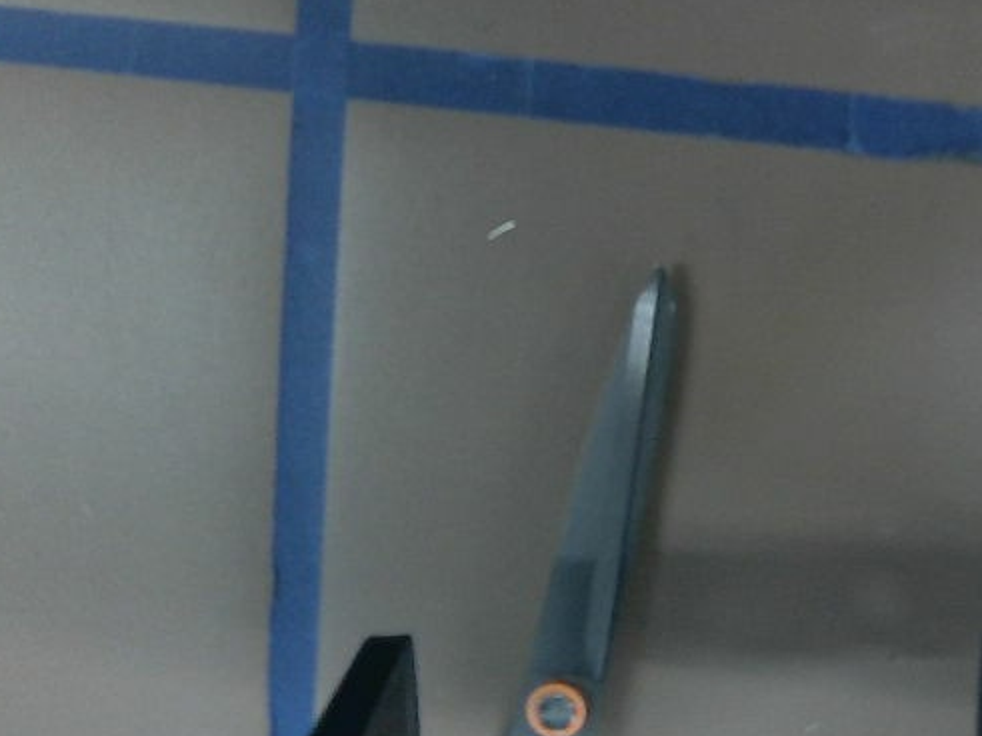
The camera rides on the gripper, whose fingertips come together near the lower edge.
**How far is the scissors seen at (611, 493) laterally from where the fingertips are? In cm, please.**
Left by 1.4 centimeters

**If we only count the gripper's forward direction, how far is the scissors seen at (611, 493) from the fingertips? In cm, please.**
1.2 centimeters

